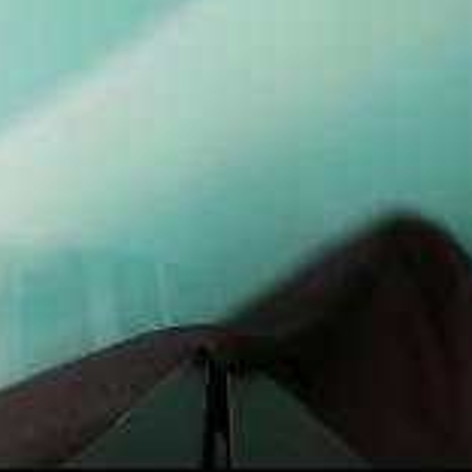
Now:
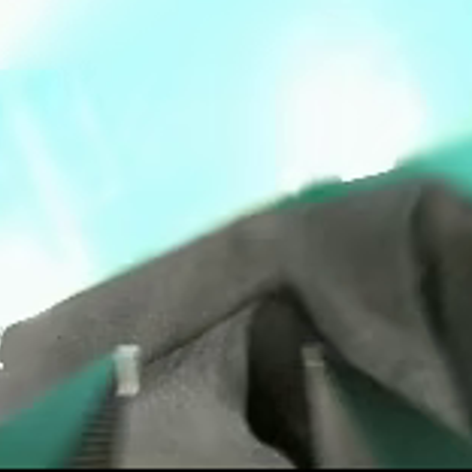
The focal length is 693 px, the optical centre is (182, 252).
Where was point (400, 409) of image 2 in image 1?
on the gripper
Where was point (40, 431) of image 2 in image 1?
on the gripper
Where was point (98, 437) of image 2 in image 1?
on the gripper
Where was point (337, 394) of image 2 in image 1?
on the gripper
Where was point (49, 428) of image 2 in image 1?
on the gripper
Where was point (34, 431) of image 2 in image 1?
on the gripper
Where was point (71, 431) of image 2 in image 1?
on the gripper
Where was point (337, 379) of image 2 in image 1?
on the gripper
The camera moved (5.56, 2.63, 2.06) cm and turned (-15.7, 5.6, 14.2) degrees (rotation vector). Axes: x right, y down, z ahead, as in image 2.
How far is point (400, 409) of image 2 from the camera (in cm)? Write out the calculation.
Same point in image 1: it moves with the camera, so can't triangulate
Depth ≈ 14.8 cm
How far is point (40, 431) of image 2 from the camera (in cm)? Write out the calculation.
Same point in image 1: it moves with the camera, so can't triangulate
Depth ≈ 14.1 cm
